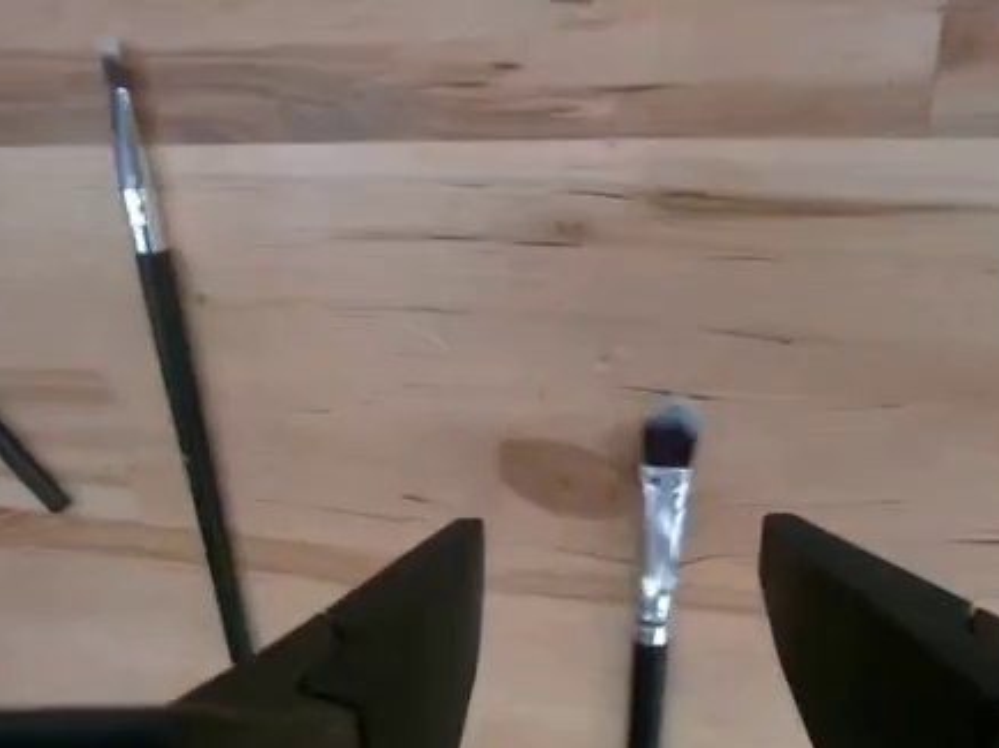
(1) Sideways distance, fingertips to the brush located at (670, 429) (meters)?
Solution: right by 0.009 metres
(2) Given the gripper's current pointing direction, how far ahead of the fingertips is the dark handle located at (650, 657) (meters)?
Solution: 0.039 metres
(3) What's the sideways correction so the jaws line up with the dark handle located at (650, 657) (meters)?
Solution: right by 0.008 metres
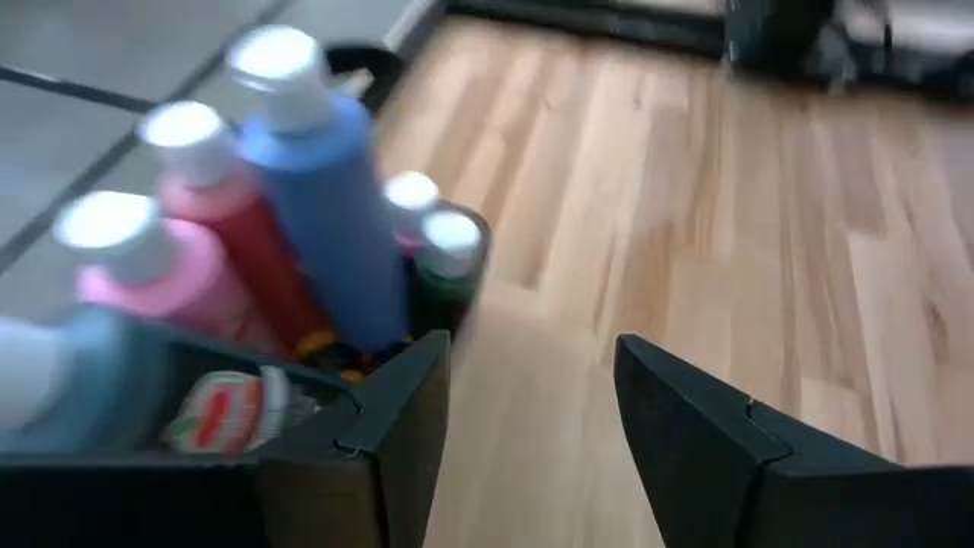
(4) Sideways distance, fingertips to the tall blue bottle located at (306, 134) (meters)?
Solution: left by 0.077 metres
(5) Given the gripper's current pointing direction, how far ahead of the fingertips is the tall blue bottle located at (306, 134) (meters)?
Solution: 0.089 metres
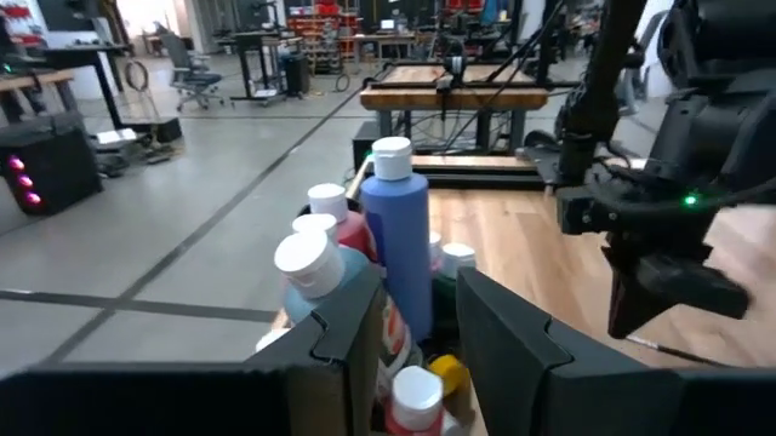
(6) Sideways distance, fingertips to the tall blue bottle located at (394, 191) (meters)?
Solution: left by 0.008 metres
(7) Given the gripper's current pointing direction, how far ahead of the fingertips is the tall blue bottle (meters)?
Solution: 0.168 metres
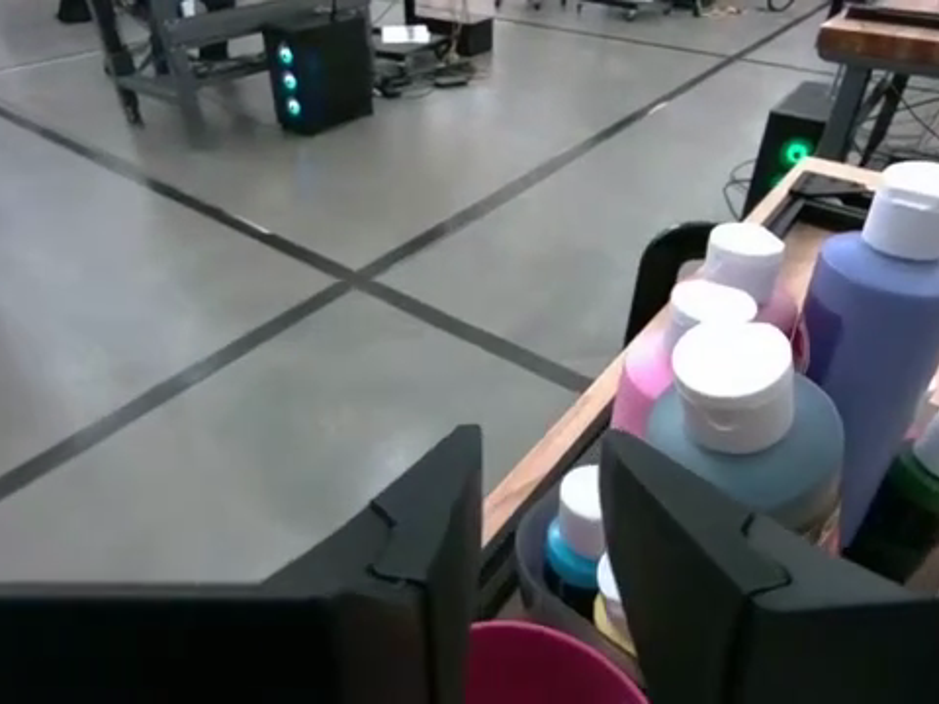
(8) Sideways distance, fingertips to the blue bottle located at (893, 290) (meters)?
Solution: right by 0.122 metres
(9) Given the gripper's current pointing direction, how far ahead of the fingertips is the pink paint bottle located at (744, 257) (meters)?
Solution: 0.132 metres
